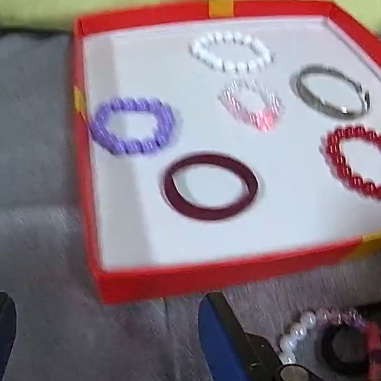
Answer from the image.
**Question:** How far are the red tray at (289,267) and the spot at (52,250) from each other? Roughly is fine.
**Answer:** 5 inches

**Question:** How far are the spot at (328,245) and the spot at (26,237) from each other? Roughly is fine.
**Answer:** 6 inches

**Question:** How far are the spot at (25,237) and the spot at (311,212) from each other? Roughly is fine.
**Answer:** 6 inches

